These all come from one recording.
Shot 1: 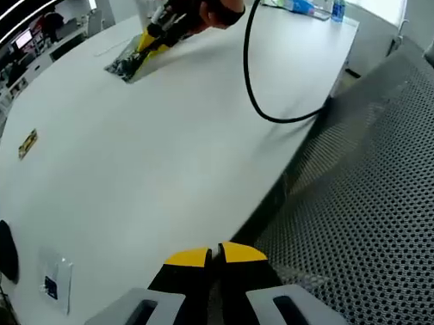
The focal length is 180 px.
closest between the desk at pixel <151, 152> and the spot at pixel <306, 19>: desk at pixel <151, 152>
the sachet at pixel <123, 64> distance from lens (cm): 28
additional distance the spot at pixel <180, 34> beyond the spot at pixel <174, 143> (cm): 6
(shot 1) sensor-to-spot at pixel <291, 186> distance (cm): 16
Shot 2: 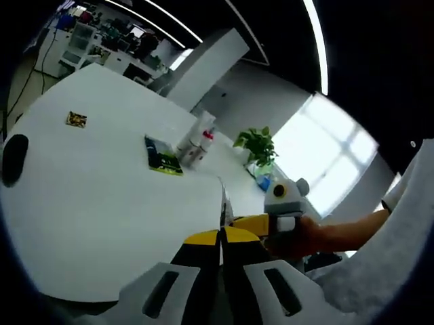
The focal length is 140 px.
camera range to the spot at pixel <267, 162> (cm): 116
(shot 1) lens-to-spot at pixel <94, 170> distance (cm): 17
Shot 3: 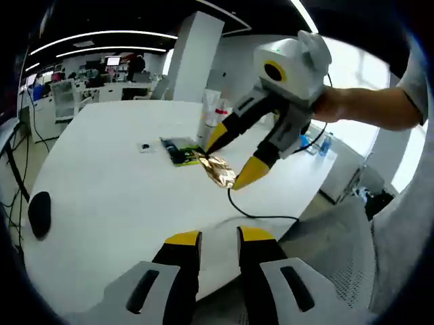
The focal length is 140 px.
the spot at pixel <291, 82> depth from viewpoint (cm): 11
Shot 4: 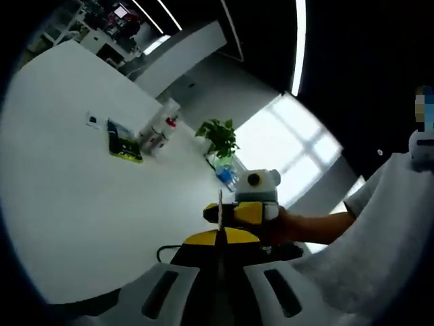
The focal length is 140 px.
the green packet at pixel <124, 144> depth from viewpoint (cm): 34
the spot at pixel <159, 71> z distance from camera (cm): 226
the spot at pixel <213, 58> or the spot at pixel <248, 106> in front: spot at pixel <248, 106>
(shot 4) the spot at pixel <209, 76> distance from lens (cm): 305
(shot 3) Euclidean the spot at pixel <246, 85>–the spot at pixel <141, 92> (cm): 213
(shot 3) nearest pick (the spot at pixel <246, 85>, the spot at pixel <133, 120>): spot at pixel <133, 120>
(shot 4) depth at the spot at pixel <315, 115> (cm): 220
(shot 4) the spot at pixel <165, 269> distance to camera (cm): 5
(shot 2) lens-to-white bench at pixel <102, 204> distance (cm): 17
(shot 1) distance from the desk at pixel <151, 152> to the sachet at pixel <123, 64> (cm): 24
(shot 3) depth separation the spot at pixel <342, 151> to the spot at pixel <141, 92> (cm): 64
